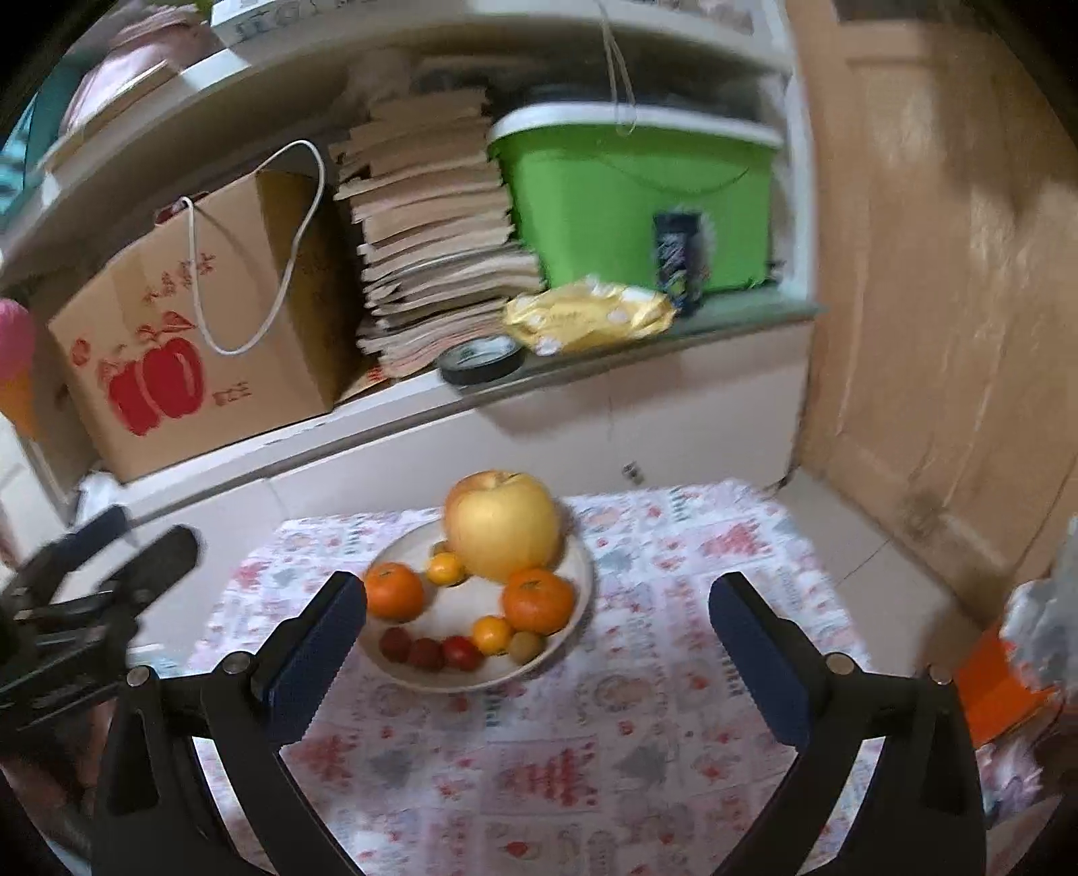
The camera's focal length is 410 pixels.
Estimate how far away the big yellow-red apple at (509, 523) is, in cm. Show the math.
Real span ≈ 9.5 cm
Edge pixels: (444, 536), (563, 513)
Span in pixels = √((563 - 444)² + (536 - 513)²) = 121 px
Depth = focal length · real span / span in pixels = 410 · 9.5 / 121 = 32.2 cm
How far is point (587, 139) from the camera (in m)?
0.37
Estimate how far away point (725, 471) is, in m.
0.68
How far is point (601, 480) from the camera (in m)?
0.58
